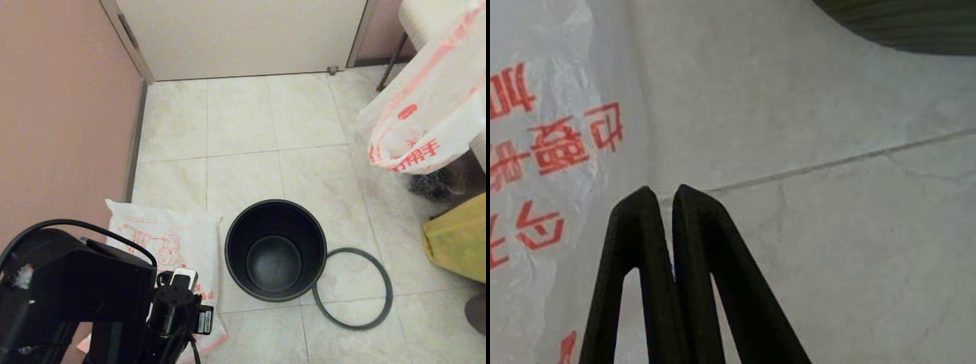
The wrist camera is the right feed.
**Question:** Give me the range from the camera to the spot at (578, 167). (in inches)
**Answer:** 11.7 in.

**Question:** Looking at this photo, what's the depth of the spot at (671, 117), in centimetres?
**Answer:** 42.2 cm.

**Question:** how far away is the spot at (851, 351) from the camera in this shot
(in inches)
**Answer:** 18.2 in.

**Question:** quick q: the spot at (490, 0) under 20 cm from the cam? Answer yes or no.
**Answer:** No.

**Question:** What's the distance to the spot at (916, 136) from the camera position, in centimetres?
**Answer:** 44.7 cm.

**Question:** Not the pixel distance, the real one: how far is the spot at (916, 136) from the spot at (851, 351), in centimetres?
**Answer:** 13.9 cm.

